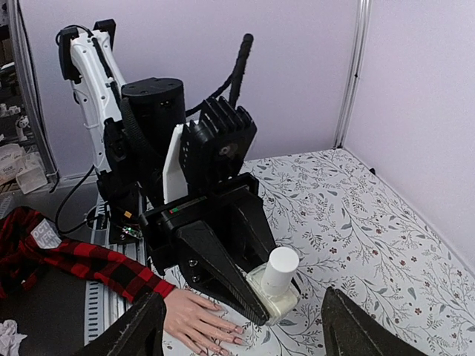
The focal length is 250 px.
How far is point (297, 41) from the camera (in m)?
0.684
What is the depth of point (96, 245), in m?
0.419
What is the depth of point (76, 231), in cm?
51.2
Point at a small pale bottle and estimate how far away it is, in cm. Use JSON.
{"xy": [269, 279], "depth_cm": 12.6}
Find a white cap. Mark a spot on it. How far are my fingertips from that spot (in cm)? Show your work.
Where the fingertips would meet: pixel (241, 305), depth ~ 9.3 cm
White cap: pixel (283, 263), depth ~ 11.8 cm
Ahead = object depth - fingertip depth = 11.8 - 9.3 = 2.5 cm
Right of the fingertips ~ 2.1 cm
Down from the fingertips ~ -0.9 cm
Distance = sqrt(ahead**2 + right**2 + down**2) = sqrt(2.5**2 + 2.1**2 + (-0.9)**2) = 3.4 cm
